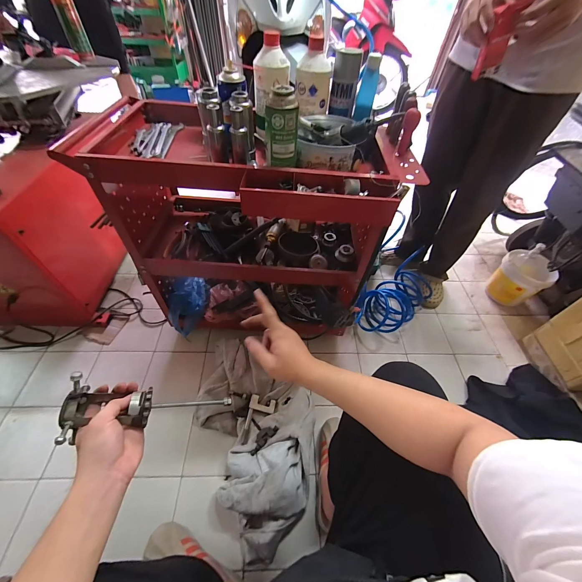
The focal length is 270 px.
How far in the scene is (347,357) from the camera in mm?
1071

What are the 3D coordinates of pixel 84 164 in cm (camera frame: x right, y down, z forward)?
(-42.9, -26.2, 55.9)

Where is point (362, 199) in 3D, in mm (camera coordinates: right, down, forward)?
(142, -182, 538)

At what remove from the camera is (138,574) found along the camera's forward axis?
1.198ft

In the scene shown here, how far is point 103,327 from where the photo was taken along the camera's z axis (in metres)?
1.11

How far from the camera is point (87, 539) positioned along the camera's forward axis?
29.9 centimetres

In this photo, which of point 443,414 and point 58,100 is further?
point 58,100

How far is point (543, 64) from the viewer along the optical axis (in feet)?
2.13

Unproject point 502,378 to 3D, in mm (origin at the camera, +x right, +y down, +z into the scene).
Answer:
(824, 340, 1052)

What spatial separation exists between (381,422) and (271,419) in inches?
22.00

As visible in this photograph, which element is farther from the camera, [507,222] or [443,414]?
[507,222]

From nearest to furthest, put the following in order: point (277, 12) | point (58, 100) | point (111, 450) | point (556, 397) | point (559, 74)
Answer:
1. point (111, 450)
2. point (559, 74)
3. point (556, 397)
4. point (58, 100)
5. point (277, 12)

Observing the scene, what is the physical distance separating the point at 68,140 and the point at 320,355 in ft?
3.21

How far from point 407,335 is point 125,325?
120.0cm

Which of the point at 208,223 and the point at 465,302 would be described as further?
the point at 465,302

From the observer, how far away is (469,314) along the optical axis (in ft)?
4.15

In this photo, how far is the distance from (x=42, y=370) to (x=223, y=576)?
0.92 metres

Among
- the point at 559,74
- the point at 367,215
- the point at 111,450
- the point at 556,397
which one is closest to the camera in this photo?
the point at 111,450

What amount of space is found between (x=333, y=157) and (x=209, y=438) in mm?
883

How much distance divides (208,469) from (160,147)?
0.92 metres

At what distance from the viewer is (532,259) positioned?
120.9 cm

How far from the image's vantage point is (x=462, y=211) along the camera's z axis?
3.430 ft

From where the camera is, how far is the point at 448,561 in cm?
33.2
